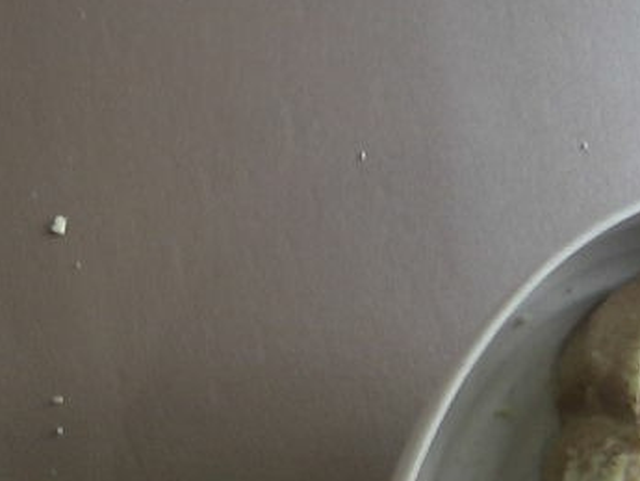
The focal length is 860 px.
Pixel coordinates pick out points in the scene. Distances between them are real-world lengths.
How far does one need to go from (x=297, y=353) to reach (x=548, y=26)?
0.440 ft

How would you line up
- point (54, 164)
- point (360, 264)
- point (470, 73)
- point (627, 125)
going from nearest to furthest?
1. point (54, 164)
2. point (360, 264)
3. point (470, 73)
4. point (627, 125)

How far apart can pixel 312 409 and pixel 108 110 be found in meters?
0.089

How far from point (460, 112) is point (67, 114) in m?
0.112

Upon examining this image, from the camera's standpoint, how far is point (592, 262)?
189 millimetres

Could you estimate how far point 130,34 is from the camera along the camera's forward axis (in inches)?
8.50

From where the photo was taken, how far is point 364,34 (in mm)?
244

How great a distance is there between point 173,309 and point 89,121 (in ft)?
0.163

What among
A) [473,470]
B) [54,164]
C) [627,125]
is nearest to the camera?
[473,470]

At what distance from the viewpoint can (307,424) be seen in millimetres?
214

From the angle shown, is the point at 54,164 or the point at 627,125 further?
the point at 627,125

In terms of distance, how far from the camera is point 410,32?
251 mm

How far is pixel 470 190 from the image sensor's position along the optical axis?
0.248 m

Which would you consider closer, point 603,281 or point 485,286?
point 603,281

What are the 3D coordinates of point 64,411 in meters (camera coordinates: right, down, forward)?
(-0.057, 0.038, 0.192)

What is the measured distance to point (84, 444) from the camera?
192 millimetres

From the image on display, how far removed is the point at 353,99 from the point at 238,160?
0.039 metres

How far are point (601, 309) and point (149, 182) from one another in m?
0.108

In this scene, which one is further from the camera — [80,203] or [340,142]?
[340,142]

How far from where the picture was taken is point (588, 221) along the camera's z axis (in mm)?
263

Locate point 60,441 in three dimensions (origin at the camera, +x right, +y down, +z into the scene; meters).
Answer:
(-0.058, 0.045, 0.191)

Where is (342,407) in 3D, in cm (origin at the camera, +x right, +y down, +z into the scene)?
(0.6, 4.2, 21.9)

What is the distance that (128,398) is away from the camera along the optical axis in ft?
0.651
